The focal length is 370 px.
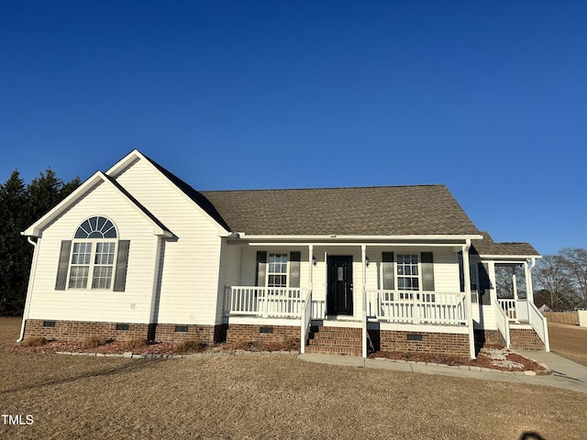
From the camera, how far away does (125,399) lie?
248 inches

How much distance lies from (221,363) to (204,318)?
10.00 ft

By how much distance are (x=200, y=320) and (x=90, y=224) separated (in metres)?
5.07

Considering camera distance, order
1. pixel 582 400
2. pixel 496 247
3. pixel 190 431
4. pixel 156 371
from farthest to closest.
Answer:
pixel 496 247 → pixel 156 371 → pixel 582 400 → pixel 190 431

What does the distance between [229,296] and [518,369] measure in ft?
28.6

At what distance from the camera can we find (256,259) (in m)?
14.1

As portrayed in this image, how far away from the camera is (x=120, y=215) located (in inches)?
500

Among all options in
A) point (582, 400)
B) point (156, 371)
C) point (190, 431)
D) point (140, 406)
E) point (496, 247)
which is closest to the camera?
point (190, 431)

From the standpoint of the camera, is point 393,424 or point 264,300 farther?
point 264,300

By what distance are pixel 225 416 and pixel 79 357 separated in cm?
648

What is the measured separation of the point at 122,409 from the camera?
227 inches

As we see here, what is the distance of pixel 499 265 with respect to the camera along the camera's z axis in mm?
16297

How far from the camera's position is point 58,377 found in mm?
7812

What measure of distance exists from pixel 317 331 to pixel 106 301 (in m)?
6.89

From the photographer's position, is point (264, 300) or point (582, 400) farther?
point (264, 300)

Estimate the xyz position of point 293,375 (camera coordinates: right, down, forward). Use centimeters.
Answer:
(-1, 337, 812)

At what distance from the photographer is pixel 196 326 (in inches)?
469

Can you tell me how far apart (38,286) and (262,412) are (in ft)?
34.4

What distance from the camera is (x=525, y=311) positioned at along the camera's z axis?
15000mm

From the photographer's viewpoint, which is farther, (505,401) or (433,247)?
(433,247)

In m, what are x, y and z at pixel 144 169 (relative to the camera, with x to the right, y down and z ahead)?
(-5.40, -1.84, 13.56)

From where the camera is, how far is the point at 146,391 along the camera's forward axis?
6.77 meters

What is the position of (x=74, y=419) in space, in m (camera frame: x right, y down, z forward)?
(-3.06, 2.79, 5.25)
